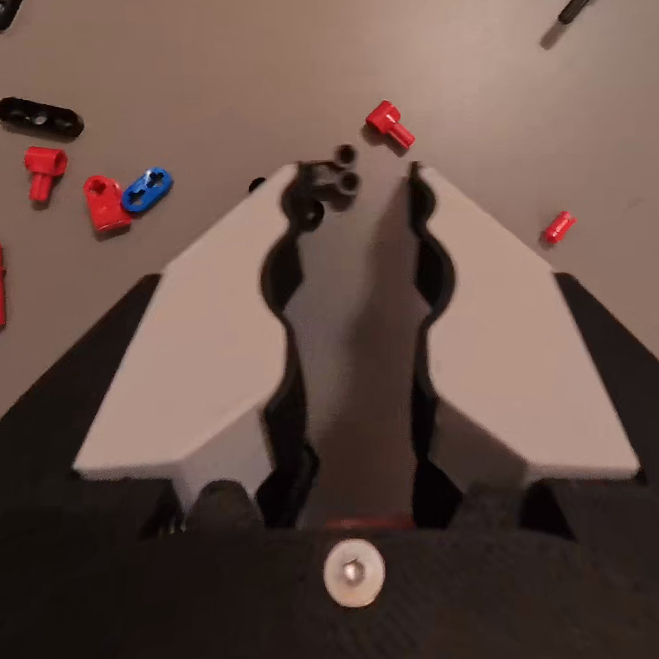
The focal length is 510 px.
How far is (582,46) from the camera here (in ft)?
0.475

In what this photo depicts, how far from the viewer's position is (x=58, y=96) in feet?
0.485

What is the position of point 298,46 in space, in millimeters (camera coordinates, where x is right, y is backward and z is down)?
(-9, -146, -90)

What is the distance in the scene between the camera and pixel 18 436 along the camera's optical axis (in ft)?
0.239

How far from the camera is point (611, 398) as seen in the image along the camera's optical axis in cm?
7.3

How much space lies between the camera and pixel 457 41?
0.145 metres

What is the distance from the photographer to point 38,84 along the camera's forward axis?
147 millimetres

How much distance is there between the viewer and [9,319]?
155 millimetres

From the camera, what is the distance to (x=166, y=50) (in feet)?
0.480

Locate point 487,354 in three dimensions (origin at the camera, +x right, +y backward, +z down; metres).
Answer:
(0.024, -0.079, 0.002)

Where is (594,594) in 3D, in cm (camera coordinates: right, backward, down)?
(2.5, -5.3, 2.4)

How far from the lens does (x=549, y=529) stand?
2.67 inches

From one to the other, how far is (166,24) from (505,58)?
0.353 feet
